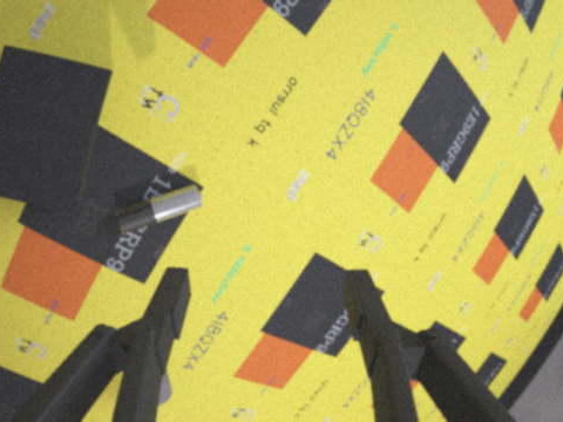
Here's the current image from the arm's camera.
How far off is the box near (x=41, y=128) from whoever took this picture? About 15.6 centimeters from the camera.
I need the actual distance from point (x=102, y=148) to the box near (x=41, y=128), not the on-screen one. It comes to 4.7 centimeters.
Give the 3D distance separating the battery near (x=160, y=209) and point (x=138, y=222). roughly 1.4 centimeters
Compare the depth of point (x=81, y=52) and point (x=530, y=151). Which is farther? Farther: point (x=530, y=151)
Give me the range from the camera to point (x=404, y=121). Maybe 27.8 centimeters.
